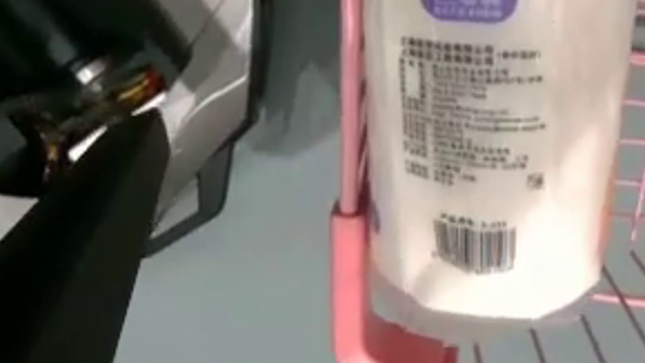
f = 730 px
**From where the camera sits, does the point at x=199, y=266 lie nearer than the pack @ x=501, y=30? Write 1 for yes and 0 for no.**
0

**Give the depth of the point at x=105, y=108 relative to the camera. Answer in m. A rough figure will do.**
0.90 metres.

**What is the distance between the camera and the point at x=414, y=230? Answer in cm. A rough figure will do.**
22 centimetres.

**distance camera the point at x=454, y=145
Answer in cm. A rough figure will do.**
20 centimetres.

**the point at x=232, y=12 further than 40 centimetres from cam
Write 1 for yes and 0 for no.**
1

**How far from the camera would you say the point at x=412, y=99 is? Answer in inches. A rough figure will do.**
8 inches.

